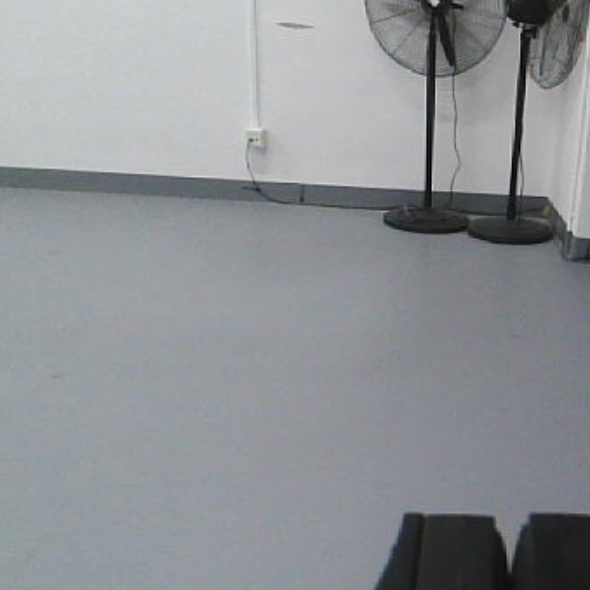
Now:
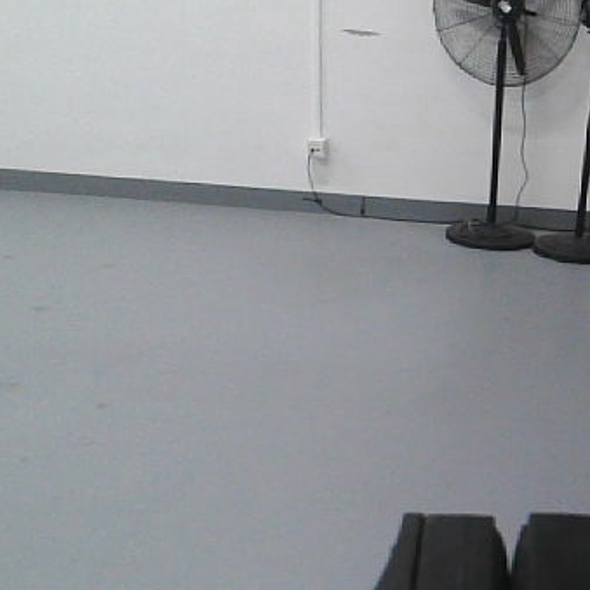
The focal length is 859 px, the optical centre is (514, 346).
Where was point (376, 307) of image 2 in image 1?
[317, 285]
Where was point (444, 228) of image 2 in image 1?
[382, 214]
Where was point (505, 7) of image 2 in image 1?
[433, 1]
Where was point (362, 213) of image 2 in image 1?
[302, 200]
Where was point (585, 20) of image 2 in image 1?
[510, 12]
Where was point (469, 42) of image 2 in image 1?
[400, 34]
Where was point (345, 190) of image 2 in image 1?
[284, 179]
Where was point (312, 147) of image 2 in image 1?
[250, 136]
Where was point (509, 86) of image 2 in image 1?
[439, 76]
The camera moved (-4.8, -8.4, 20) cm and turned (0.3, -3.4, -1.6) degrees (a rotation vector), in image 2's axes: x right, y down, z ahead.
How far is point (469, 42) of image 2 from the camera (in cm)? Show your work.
In image 1: (400, 34)
Lens distortion: small
Corrected for the turn = (400, 34) rotated by (-0.3, 3.4, 1.6) degrees = (460, 39)
Disparity in x = 460 − 469 = -9 px, too small to triangulate
Estimated depth ≈ 368.6 cm
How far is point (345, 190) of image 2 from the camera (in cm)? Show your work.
In image 1: (284, 179)
Lens distortion: small
Corrected for the turn = (284, 179) rotated by (-0.3, 3.4, 1.6) degrees = (343, 180)
Disparity in y = 180 − 190 = -10 px
Pixels from centre = 180 − 346 = -166 px
Depth = (focal length × move down − pixels from centre × move ahead) ÷ disparity = (859 × (-8.4) − (-166) × 20) ÷ (-10) = (-7215.6 − (-3320)) ÷ (-10) = -3895.6 ÷ (-10) = 389.6 cm
